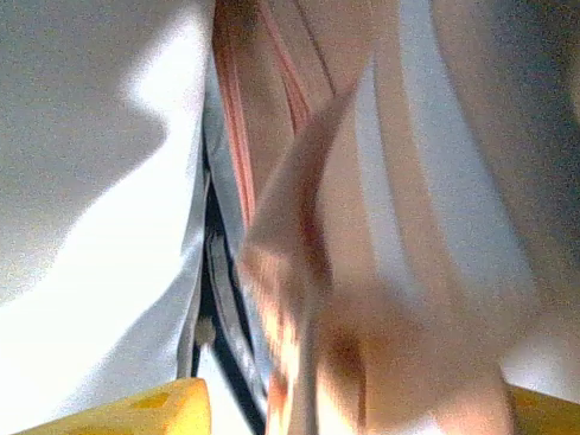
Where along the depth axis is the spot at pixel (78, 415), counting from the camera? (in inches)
3.0 inches
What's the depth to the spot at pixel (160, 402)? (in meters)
0.082 meters
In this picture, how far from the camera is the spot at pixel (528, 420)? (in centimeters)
6.8 centimeters
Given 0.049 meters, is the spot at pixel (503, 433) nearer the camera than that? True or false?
false
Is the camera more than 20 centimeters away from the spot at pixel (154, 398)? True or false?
false
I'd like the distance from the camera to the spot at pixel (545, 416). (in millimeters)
68 millimeters
